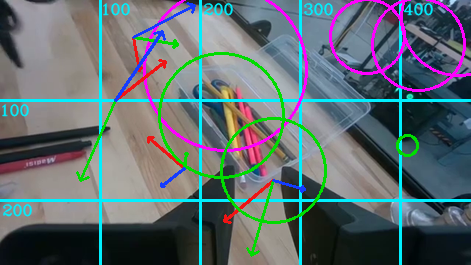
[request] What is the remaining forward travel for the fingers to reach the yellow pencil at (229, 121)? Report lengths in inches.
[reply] The remaining forward travel before the fingers are even with the yellow pencil at (229, 121) is 9.4 in.
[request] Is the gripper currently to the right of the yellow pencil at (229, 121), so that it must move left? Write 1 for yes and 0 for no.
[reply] 1
